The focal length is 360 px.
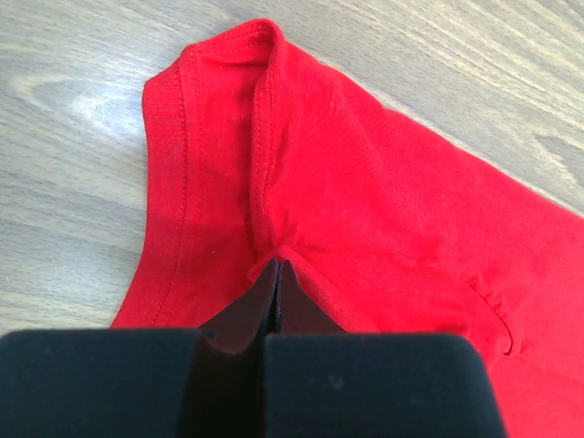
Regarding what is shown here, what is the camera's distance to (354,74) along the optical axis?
0.183 m

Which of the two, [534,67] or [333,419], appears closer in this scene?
[333,419]

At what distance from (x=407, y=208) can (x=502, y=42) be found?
113 millimetres

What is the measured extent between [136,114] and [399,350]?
16.1cm

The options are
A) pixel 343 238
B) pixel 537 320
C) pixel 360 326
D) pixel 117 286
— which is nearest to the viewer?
pixel 117 286

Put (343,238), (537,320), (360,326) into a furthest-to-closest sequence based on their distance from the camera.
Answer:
(537,320)
(360,326)
(343,238)

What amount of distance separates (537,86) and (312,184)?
15.9 centimetres

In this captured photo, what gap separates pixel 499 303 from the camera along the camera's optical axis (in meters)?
0.232

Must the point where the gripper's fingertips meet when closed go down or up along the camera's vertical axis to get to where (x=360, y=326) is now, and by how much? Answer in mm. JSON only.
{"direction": "down", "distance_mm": 43}

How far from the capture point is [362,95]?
179mm

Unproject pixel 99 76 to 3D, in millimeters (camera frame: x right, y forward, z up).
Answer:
(-83, 151, 63)

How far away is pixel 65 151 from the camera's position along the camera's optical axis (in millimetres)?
153

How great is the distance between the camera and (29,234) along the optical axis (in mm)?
155

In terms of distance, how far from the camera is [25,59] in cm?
14.3

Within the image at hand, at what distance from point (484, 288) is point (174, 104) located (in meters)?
0.210

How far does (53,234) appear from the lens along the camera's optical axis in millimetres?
158

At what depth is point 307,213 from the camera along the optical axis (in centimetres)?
18.4

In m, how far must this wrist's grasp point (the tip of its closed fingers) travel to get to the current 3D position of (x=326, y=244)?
0.048

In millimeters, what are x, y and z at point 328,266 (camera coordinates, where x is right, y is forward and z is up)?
(19, 199, -24)

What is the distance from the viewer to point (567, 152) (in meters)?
0.235

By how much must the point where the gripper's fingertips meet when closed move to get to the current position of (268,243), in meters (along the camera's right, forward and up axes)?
(-0.007, 0.033, 0.009)

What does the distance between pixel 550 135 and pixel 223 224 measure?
216 millimetres

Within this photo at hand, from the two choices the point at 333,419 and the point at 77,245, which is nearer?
the point at 333,419

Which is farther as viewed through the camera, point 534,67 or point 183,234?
point 534,67

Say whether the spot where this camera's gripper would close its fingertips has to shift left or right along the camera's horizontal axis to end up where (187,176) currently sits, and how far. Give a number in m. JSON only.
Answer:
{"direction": "left", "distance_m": 0.043}

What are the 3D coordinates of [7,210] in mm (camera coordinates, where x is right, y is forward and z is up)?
(-122, 151, 6)

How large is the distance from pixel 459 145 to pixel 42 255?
22.5 centimetres
